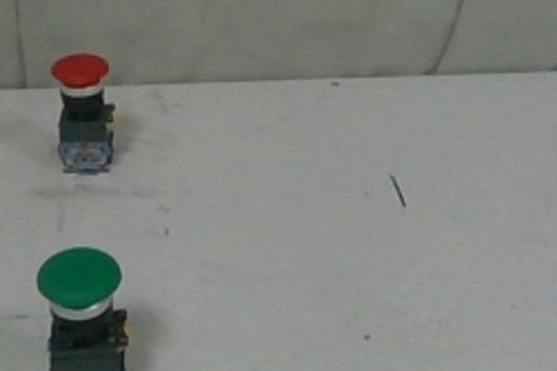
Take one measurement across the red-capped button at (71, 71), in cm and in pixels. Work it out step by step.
Real size: about 3.7 cm
Edge pixels: (52, 71), (107, 71)
Size in the image = 107 - 52 = 55 px
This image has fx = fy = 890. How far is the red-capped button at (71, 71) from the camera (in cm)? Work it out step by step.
Distance from the camera = focal length * real size / size in the image = 890 * 3.7 / 55 = 59.9 cm
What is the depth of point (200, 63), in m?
0.707
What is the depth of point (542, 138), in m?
0.641
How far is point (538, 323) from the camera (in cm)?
47.8
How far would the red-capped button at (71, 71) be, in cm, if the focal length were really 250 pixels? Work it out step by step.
Distance from the camera = focal length * real size / size in the image = 250 * 3.7 / 55 = 16.8 cm
